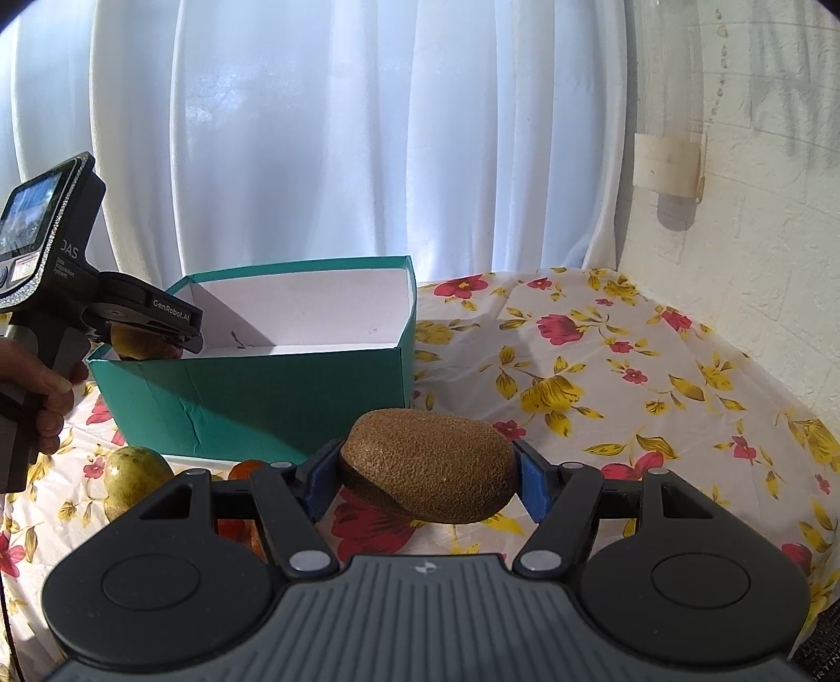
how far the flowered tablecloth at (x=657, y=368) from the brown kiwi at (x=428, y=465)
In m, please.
Approx. 0.408m.
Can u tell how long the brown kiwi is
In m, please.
Approx. 0.056m.
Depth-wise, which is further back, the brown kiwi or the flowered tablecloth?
The flowered tablecloth.
